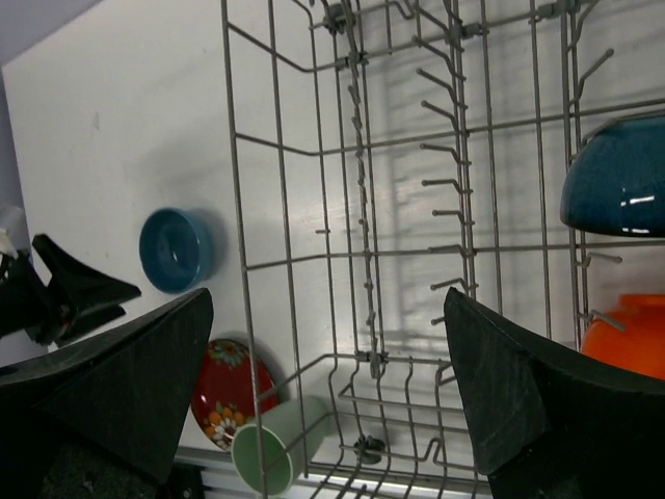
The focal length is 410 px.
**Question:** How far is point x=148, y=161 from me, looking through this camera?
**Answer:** ~23.8 inches

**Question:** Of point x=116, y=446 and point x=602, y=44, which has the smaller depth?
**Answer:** Point x=116, y=446

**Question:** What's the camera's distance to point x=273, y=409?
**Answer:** ~18.7 inches

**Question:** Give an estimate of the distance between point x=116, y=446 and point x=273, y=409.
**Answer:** ~16.3 inches

